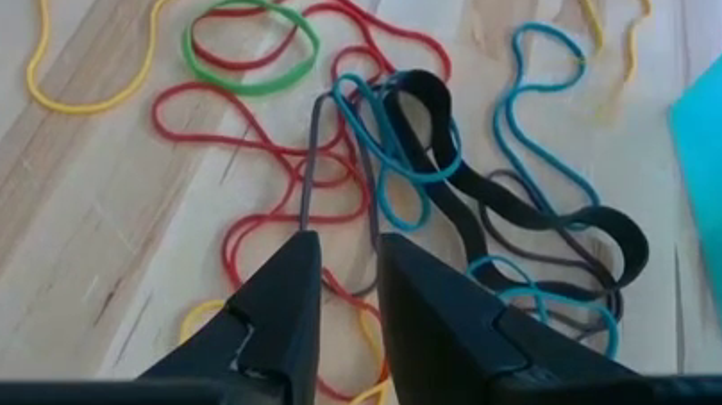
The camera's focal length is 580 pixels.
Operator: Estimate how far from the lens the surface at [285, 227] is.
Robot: ~23.2 cm
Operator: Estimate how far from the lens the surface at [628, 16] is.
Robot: ~36.2 cm
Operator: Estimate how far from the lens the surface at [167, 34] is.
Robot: ~25.1 cm
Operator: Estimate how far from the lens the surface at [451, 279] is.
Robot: ~8.8 cm
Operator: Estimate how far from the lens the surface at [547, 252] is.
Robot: ~26.8 cm
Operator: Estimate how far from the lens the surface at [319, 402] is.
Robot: ~20.9 cm
